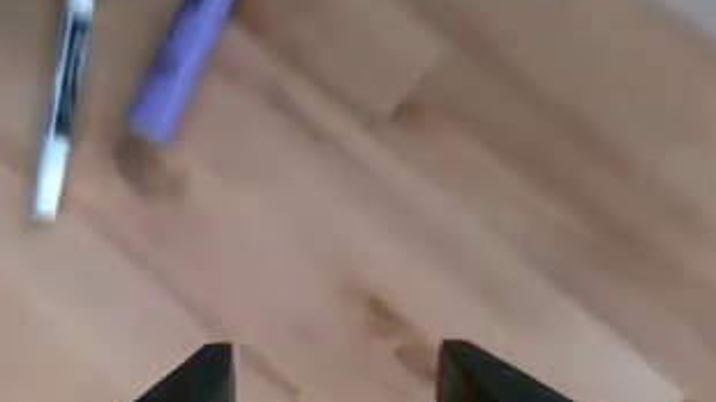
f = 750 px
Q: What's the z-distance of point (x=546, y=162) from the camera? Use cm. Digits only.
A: 28.2
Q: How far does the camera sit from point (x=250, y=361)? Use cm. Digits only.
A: 27.2
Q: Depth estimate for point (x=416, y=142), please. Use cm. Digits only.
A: 28.3
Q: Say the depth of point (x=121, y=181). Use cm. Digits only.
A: 28.2
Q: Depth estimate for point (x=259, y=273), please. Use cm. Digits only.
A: 27.7
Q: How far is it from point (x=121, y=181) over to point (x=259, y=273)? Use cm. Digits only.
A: 6.5
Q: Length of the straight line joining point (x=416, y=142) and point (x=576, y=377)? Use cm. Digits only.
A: 10.1
